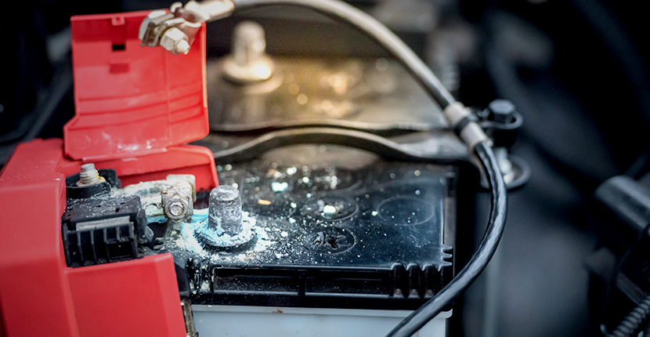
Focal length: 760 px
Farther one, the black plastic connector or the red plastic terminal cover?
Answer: red plastic terminal cover
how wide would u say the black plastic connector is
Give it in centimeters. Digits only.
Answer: 3.8
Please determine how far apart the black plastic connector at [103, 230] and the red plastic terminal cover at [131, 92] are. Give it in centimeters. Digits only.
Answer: 10.0
